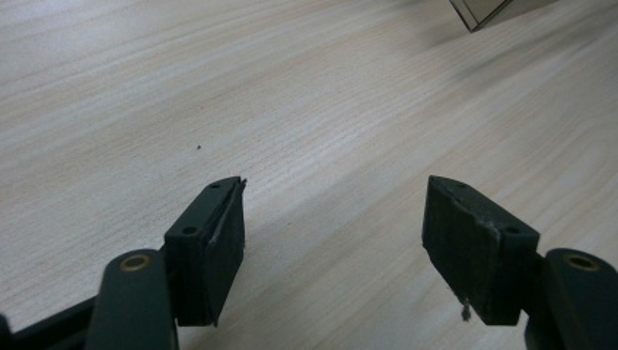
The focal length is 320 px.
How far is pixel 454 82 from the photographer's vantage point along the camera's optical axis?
6.73 inches

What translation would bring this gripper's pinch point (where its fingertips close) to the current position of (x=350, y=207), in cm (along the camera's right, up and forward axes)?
(0.8, -0.6, 1.8)

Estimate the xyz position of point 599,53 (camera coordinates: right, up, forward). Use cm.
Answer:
(18.9, 8.0, 20.5)

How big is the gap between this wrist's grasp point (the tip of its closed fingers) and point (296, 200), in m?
0.021

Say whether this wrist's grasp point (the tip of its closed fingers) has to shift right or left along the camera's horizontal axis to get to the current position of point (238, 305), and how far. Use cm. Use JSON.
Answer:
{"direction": "left", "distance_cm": 3.4}

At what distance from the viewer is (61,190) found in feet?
0.369

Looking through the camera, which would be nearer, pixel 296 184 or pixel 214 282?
pixel 214 282

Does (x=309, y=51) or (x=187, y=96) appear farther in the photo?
(x=309, y=51)

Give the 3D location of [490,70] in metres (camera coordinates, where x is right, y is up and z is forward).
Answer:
(0.104, 0.060, 0.180)

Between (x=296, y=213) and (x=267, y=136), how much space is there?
36 mm

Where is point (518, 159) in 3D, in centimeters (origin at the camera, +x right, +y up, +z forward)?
(10.6, 0.8, 15.9)

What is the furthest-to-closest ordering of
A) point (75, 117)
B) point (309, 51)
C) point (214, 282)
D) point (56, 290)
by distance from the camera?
1. point (309, 51)
2. point (75, 117)
3. point (56, 290)
4. point (214, 282)

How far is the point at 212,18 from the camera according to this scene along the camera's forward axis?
155 millimetres

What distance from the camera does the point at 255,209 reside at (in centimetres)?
12.4

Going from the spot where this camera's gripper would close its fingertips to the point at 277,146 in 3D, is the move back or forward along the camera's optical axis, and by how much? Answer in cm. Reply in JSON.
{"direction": "forward", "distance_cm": 2.2}

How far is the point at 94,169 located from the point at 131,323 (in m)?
0.088

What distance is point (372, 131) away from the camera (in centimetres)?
14.8

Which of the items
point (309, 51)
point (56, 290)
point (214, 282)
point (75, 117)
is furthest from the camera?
point (309, 51)

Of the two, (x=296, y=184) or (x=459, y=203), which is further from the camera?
(x=296, y=184)

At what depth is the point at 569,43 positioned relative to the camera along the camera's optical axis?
204 millimetres

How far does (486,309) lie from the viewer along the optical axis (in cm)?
7.0

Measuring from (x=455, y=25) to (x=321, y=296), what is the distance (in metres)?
0.174

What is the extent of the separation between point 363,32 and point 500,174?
0.102 m

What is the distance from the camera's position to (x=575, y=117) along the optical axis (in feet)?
0.586

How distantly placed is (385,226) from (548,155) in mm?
104

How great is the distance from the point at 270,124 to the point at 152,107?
0.049 meters

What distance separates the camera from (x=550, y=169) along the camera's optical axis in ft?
0.527
